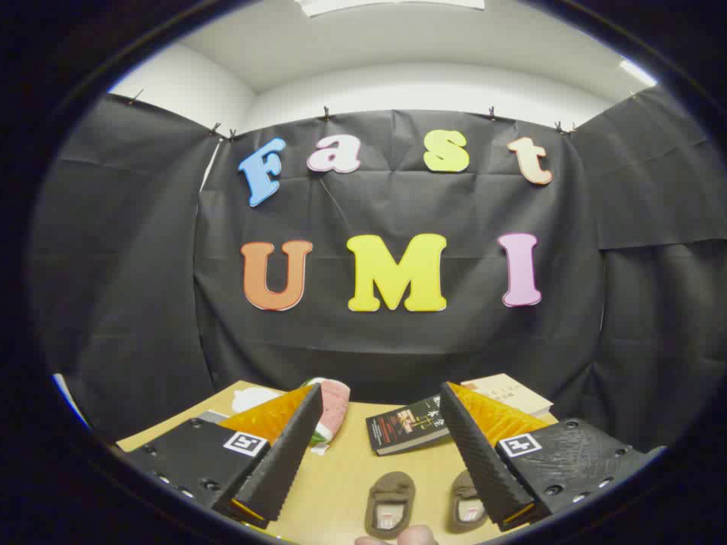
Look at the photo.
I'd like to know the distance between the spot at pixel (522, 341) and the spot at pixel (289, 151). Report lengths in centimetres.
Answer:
136.6
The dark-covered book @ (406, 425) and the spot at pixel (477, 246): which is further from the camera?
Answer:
spot at pixel (477, 246)
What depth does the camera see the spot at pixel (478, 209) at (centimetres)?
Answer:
80.8
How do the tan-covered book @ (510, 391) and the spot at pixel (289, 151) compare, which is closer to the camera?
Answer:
tan-covered book @ (510, 391)
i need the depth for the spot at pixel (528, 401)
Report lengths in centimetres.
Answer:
41.8
